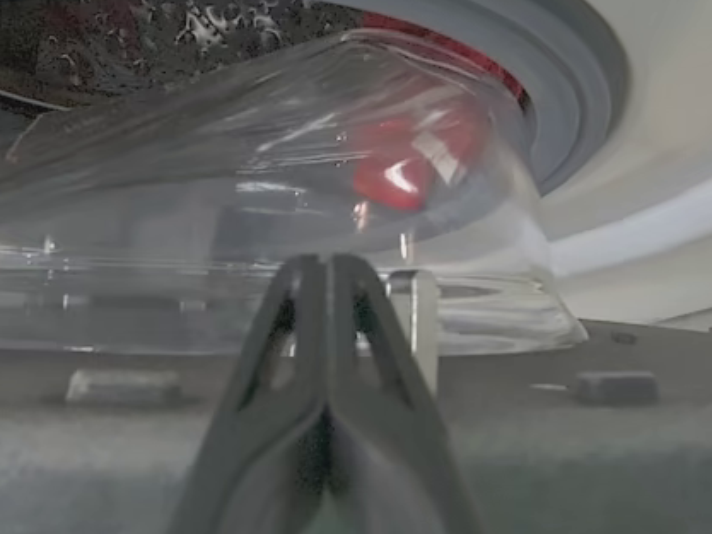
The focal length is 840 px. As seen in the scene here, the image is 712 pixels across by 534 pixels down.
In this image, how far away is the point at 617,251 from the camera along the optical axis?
14.87 inches

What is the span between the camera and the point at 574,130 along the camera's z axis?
27.0 cm

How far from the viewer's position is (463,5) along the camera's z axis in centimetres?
20.3

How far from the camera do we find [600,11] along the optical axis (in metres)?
0.213

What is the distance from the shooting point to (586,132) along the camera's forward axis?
0.272m

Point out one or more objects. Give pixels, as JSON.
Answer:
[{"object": "red clothes", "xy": [398, 164]}, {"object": "washing machine door", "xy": [57, 512]}]

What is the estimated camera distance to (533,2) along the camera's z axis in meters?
0.208
